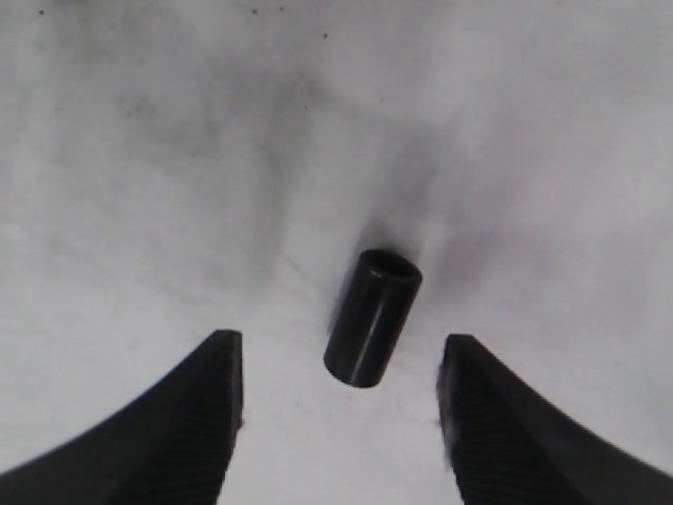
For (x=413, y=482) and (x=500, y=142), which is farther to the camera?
(x=413, y=482)

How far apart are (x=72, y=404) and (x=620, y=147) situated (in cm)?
18.3

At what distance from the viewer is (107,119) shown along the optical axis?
0.138 m

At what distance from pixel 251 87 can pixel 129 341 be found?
88mm

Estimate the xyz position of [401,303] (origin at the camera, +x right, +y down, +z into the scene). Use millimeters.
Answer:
(17, 20, 139)

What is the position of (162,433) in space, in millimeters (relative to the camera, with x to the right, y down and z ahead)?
(-25, 29, 75)

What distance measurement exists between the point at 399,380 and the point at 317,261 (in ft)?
0.157

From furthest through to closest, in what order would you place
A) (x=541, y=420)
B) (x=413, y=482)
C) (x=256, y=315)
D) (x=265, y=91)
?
(x=413, y=482), (x=256, y=315), (x=265, y=91), (x=541, y=420)

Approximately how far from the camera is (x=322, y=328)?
0.520 feet

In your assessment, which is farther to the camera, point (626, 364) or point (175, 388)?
point (626, 364)

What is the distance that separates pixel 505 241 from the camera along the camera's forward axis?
14.6 centimetres

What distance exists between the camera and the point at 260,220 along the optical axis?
146mm

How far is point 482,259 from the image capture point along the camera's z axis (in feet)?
0.486

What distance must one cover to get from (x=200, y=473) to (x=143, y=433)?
0.019 metres

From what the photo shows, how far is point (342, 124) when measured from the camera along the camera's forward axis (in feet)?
0.446

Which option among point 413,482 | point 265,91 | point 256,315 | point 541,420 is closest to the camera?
point 541,420

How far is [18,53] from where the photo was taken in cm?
13.2

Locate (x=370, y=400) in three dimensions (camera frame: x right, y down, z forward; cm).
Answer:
(1.1, 5.5, 16.7)

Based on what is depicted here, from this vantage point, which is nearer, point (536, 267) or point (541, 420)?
point (541, 420)

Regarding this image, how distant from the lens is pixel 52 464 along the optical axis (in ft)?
0.217

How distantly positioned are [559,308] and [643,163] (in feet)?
0.151

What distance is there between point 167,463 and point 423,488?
13.3cm

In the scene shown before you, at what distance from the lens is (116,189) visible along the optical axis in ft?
0.475
